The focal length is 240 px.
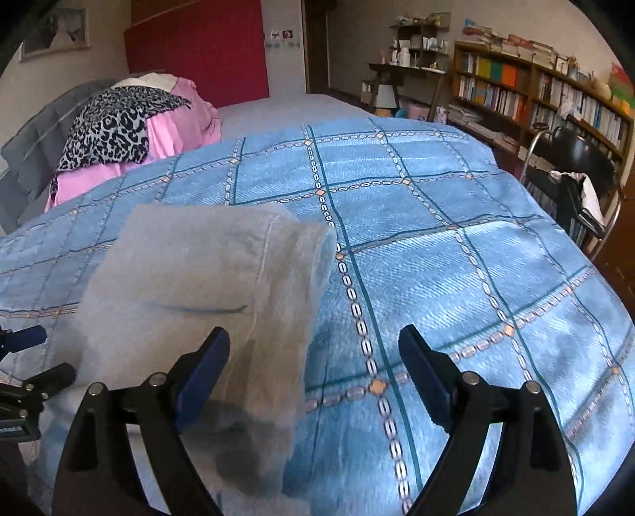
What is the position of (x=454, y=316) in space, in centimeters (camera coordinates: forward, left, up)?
(17.7, -11.7, -4.6)

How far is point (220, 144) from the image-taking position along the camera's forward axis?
1.384 ft

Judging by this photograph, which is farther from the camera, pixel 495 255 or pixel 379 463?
pixel 495 255

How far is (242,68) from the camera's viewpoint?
2225mm

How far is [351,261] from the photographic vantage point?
0.23 m

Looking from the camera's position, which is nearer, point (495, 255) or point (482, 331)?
point (482, 331)

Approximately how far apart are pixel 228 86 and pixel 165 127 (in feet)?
7.90

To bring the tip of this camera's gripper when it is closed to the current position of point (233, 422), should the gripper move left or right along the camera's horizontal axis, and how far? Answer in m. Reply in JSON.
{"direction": "left", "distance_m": 0.045}

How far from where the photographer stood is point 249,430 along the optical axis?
0.10 meters

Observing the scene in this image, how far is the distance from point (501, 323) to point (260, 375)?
7.85 inches

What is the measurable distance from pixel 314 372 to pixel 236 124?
5.295 feet

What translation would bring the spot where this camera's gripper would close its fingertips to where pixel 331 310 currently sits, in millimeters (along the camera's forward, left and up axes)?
(66, -13, -3)

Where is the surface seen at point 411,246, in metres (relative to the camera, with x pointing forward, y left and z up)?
(0.234, -0.099, 0.015)

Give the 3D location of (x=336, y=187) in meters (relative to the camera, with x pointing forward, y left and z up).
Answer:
(0.325, -0.031, 0.102)

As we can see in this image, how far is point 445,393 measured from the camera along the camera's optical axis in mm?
63

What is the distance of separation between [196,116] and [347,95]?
384.8 cm

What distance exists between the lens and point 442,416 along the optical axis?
61 millimetres

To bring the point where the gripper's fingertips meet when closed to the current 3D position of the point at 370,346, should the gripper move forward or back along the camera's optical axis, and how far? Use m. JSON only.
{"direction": "forward", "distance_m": 0.041}

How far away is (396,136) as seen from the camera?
1.307ft

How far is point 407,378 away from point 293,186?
27.8cm

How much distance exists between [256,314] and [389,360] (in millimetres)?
100

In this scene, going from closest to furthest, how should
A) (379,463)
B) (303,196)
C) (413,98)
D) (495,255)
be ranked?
(379,463) → (495,255) → (303,196) → (413,98)

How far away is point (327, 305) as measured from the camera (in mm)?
199

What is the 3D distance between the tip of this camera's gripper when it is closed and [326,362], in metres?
0.05

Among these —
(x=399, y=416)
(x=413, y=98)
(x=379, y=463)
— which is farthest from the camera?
(x=413, y=98)

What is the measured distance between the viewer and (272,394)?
117 mm

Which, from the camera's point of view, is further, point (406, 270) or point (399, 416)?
point (406, 270)
